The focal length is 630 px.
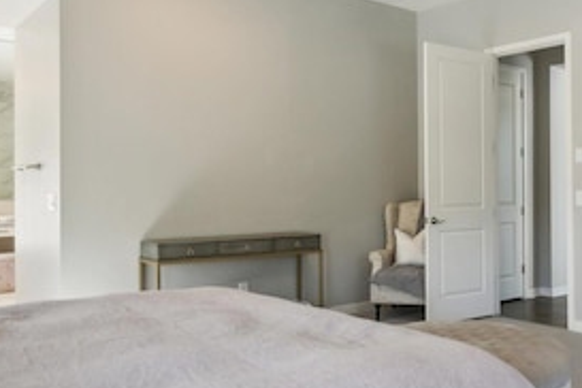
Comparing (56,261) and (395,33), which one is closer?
(56,261)

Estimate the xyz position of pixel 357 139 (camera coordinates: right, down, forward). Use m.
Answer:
(0.61, -0.48, 5.56)

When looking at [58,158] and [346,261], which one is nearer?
[58,158]

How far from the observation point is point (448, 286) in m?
4.90

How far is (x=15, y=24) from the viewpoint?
5.05 metres

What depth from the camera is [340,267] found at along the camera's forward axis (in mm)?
5396

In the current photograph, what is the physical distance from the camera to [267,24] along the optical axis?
507 centimetres

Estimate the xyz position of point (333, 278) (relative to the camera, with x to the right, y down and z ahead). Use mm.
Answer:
(391, 719, 5364)

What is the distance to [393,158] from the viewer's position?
577 centimetres

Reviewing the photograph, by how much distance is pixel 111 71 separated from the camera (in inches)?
174

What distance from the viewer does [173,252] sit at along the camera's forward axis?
4.36m

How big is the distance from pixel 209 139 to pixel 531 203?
10.9 ft

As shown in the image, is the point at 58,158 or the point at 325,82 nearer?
the point at 58,158

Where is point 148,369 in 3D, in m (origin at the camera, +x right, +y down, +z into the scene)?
(-0.31, 0.40, 1.49)

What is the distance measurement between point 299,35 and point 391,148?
1.32m

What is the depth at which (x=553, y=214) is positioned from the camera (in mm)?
6178

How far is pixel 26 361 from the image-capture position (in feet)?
5.31

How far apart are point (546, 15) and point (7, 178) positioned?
6.50 metres

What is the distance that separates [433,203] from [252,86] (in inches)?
65.7

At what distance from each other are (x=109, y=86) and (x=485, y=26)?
10.0ft

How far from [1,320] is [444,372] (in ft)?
4.71
